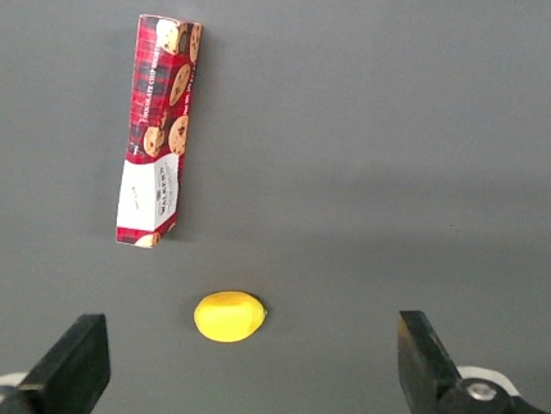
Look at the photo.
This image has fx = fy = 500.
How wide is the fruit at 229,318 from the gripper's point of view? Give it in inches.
about 2.3 inches
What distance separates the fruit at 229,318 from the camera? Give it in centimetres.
about 56.2 centimetres
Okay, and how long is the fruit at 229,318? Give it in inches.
about 3.3 inches
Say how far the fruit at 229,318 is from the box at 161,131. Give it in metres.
about 0.227 metres
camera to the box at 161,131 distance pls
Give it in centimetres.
about 49.2 centimetres
